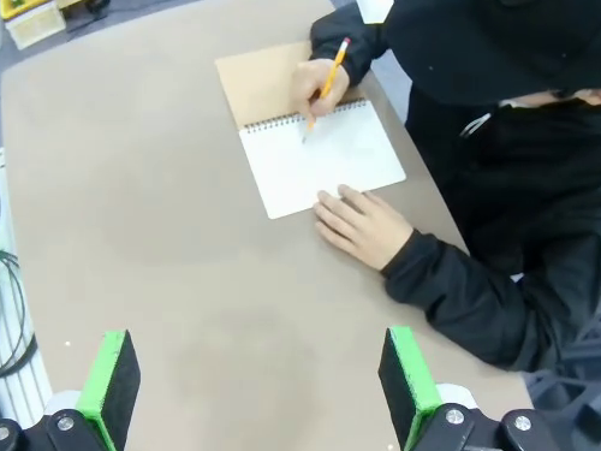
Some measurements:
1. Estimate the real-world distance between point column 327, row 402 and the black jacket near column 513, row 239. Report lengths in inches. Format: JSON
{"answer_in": 13.4}
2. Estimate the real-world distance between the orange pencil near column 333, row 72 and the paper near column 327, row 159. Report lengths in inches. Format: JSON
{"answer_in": 4.8}
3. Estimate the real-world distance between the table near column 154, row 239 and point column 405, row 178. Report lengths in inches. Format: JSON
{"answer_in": 14.1}
